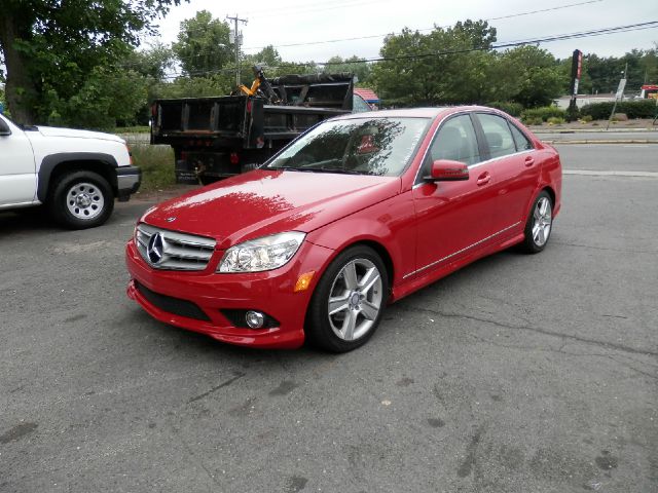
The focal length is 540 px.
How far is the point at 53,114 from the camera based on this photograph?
938 cm

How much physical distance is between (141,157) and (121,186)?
482cm

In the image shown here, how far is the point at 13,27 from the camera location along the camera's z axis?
8.98 metres

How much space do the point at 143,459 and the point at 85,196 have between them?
5526 mm

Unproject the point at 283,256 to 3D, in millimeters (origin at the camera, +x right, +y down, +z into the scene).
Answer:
(-265, 57, 3156)

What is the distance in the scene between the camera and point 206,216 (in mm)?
3549

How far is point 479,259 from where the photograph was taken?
17.2 feet

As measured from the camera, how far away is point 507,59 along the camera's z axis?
60.5m

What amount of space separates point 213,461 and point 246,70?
53.5 meters

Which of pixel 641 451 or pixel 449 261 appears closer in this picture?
pixel 641 451

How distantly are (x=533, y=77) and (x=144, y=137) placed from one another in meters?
58.3

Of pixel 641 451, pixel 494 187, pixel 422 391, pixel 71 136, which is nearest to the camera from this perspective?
pixel 641 451

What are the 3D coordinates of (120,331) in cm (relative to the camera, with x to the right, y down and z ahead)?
(-150, 61, 392)

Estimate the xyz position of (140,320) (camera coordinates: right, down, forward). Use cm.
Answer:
(-142, 56, 409)

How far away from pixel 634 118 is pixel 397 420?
49.1 meters

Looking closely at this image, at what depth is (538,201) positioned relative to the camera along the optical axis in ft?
18.1

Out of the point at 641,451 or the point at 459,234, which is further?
the point at 459,234

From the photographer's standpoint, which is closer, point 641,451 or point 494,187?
point 641,451

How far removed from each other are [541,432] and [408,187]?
1883 mm

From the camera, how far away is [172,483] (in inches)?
92.3

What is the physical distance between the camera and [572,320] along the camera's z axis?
3.98 meters

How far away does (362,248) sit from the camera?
3.49 m

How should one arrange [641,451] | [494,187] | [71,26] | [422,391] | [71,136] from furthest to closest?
[71,26], [71,136], [494,187], [422,391], [641,451]
